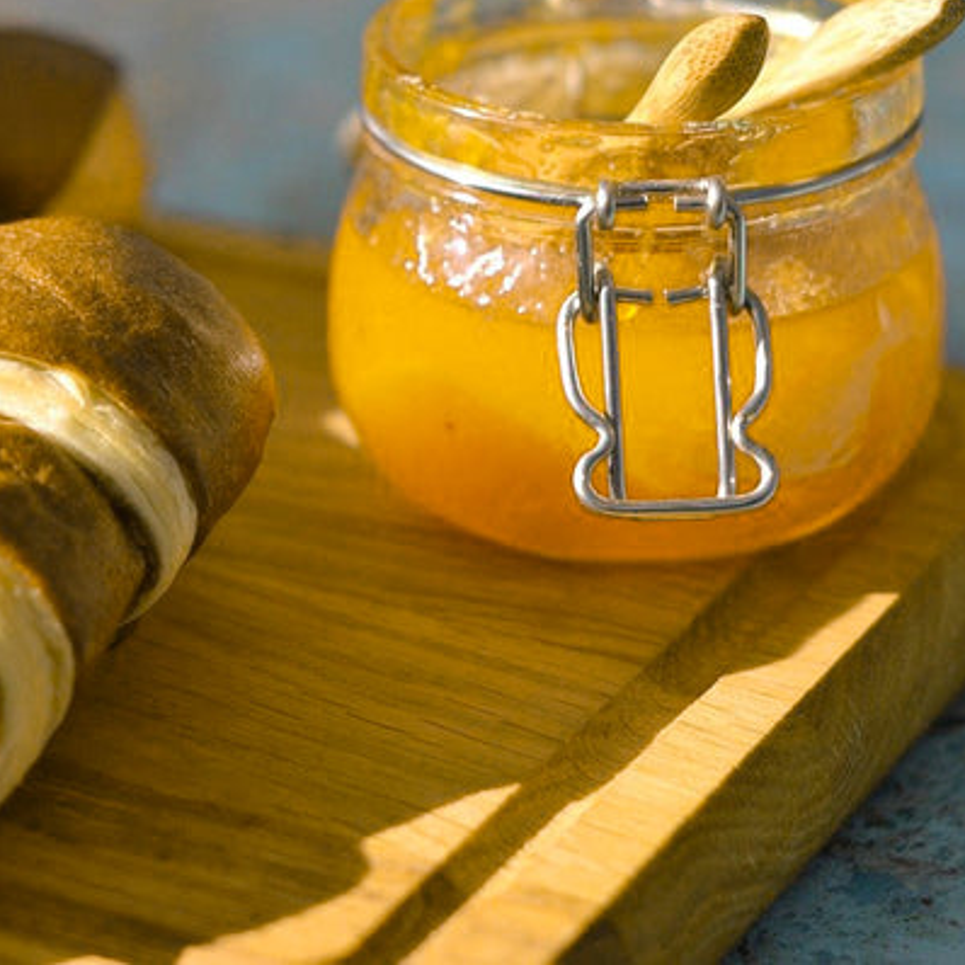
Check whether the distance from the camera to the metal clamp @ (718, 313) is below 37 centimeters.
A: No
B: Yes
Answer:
A: No
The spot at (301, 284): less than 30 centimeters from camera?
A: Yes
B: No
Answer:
B: No
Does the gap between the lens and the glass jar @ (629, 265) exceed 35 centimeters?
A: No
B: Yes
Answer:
B: Yes
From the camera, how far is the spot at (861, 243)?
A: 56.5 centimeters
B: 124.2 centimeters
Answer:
A: 56.5 centimeters
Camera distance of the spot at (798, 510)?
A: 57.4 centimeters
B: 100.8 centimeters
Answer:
A: 57.4 centimeters
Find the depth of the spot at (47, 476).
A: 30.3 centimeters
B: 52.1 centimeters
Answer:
B: 52.1 centimeters
